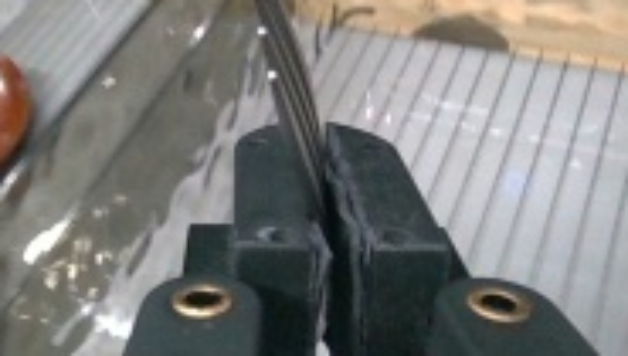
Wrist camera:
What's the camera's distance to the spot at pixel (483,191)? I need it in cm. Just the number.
27.5

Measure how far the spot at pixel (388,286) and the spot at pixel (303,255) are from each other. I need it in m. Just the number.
0.009

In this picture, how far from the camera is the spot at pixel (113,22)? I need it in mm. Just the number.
367

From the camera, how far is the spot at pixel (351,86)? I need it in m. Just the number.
0.315

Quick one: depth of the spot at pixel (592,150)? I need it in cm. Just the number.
27.8

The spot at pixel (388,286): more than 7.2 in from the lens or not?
nope

